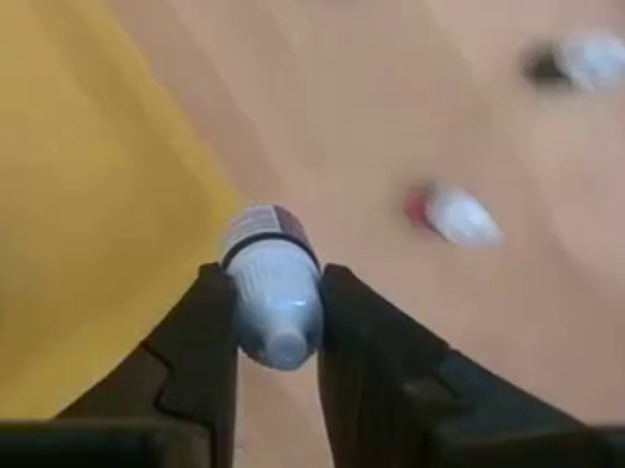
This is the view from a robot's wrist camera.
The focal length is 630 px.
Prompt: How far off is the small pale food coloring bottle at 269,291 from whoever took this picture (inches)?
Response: 3.8 inches, roughly.

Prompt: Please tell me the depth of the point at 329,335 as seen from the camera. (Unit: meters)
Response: It's about 0.092 meters away.

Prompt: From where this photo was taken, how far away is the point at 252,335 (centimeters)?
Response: Depth: 9.4 centimeters.

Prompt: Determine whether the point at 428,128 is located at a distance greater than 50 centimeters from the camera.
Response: No

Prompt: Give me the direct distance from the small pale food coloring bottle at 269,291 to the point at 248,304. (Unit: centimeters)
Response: About 0.4 centimeters, straight-line.

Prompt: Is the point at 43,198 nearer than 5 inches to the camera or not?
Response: No

